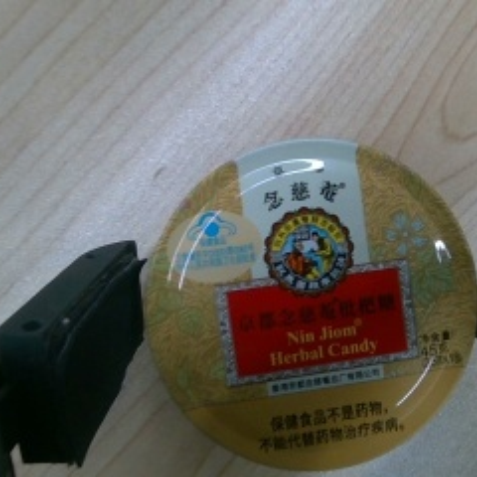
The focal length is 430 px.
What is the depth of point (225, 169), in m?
0.088
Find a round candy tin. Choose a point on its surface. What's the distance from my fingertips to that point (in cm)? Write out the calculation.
Where the fingertips would meet: at (301, 267), depth ≈ 11.4 cm
Round candy tin: at (313, 291), depth ≈ 8.9 cm
Forward = object depth - fingertip depth = 8.9 - 11.4 = -2.5 cm
Right of the fingertips ≈ 0.0 cm
Down from the fingertips ≈ 0.3 cm
Distance = √(forward² + right² + down²) = √((-2.5)² + 0.0² + 0.3²) = 2.5 cm
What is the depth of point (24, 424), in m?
0.062
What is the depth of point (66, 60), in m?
0.110
